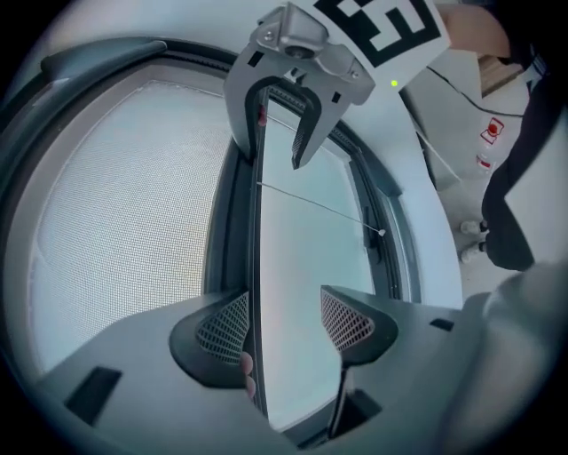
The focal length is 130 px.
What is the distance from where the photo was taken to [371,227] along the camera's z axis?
0.39m

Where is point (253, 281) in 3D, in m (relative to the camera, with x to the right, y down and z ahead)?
(-0.025, 0.046, 0.102)

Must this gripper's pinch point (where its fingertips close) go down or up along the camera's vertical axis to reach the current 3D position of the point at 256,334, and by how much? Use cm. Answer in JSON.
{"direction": "down", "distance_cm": 3.5}

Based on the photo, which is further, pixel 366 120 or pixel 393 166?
pixel 393 166

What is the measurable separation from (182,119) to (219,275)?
313mm

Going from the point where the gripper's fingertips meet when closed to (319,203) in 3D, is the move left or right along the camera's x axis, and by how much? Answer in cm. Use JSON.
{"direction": "right", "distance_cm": 7.9}

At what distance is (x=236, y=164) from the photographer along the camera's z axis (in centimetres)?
12.6

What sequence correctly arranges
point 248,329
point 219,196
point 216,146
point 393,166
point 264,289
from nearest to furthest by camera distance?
point 248,329 < point 219,196 < point 264,289 < point 216,146 < point 393,166

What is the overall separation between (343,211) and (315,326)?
1.021 feet

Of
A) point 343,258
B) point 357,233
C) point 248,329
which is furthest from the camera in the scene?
point 357,233

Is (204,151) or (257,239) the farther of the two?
(204,151)

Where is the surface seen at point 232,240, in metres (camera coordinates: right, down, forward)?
(-0.043, 0.013, 0.106)

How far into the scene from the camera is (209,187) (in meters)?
0.19

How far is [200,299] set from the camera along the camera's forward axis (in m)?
0.06

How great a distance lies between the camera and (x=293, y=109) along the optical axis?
0.33 metres

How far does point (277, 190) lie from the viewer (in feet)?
0.86

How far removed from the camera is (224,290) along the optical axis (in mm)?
90

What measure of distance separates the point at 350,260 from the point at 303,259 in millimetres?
160

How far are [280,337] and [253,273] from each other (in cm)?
14.8

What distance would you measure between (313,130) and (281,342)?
28.2 cm

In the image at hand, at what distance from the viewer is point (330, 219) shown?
12.97 inches

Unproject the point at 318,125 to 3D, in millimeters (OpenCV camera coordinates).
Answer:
(34, -98, 112)

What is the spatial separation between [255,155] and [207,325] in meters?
0.15

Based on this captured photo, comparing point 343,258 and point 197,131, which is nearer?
point 197,131

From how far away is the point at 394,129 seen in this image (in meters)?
0.41

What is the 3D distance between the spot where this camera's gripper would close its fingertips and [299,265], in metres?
0.12

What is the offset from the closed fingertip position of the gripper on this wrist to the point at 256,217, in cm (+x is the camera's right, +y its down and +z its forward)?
(-3.2, -6.1, 0.9)
